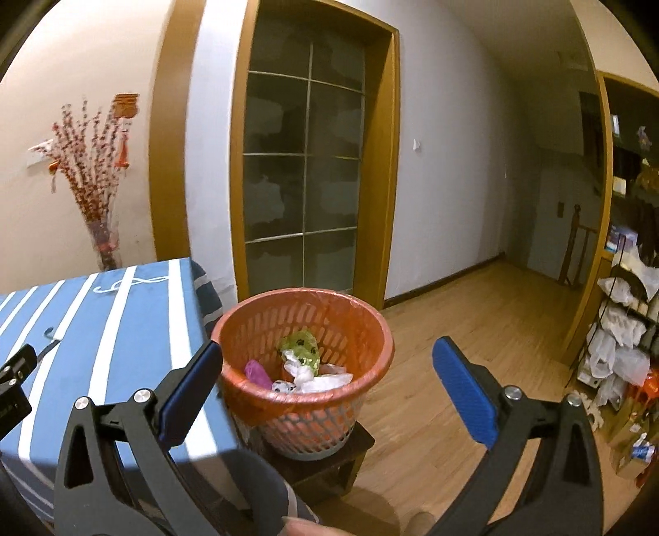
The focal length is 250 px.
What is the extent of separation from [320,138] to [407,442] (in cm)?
170.6

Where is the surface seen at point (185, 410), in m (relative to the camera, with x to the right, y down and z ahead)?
(-0.051, 0.050, 0.069)

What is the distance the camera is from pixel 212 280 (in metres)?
1.106

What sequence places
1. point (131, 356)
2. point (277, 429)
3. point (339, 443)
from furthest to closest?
point (339, 443)
point (277, 429)
point (131, 356)

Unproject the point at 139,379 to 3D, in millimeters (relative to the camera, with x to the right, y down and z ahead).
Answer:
(-234, 137, 226)

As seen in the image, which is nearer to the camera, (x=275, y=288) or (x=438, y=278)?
(x=275, y=288)

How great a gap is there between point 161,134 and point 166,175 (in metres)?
0.181

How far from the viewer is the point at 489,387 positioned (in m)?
0.068

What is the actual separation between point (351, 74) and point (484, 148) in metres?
1.655

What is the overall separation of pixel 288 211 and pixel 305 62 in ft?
3.271

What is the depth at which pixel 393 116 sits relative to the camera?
1.350 m

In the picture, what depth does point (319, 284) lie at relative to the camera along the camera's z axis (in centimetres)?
184.7

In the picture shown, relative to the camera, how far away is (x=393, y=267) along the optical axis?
181.4 cm

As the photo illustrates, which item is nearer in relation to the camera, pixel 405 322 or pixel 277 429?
pixel 277 429

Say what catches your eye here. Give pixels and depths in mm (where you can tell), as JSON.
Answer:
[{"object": "glass door", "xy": [305, 182]}, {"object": "red plastic basket", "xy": [306, 326], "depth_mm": 519}, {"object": "green bag", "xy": [300, 345], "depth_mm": 513}, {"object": "wood floor", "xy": [474, 330], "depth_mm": 1615}, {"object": "pink bag", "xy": [256, 370], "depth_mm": 430}]

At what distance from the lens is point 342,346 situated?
1.659 ft

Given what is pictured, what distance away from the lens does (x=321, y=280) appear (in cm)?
184.5

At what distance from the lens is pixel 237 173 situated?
100.0cm
